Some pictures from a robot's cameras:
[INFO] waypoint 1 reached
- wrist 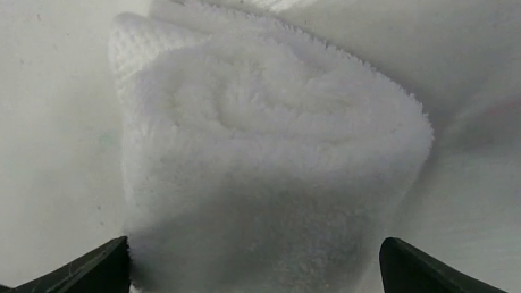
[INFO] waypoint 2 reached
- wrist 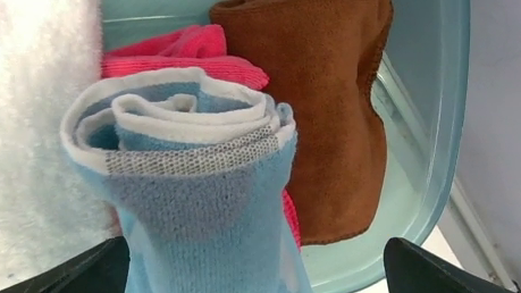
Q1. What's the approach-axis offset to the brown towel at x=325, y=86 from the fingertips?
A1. about 11.6 cm

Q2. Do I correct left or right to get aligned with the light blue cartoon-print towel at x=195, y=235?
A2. left

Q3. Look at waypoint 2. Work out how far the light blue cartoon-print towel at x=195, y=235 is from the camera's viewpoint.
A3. about 15.2 cm

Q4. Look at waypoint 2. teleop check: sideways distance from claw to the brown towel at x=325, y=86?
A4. right: 3.6 cm

